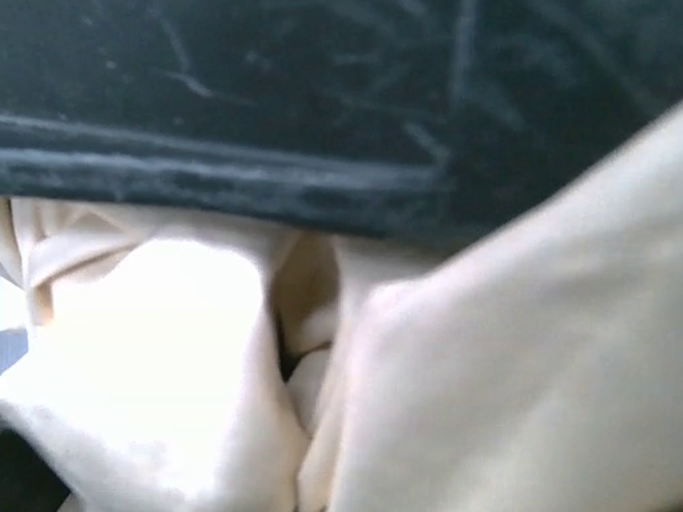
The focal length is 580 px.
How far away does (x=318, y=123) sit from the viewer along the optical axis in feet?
0.14

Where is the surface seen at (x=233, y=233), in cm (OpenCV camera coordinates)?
(-1.0, -0.2, 5.4)

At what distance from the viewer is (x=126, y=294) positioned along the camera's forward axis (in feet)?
0.19

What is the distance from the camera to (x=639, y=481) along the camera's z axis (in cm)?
3.3

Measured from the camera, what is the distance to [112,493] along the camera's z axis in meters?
0.03

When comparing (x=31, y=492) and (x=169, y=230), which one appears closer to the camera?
(x=31, y=492)

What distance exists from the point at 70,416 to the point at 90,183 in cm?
1.7

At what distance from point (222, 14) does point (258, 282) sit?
2.5 centimetres

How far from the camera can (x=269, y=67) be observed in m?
0.04

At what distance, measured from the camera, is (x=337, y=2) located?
0.04 meters

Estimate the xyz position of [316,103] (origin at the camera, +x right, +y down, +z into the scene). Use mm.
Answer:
(-2, -11, 41)

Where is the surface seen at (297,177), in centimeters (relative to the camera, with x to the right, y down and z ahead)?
(-0.3, -0.6, 4.2)

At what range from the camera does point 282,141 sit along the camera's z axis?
0.138 ft

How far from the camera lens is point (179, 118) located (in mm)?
42

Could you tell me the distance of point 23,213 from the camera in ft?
0.20
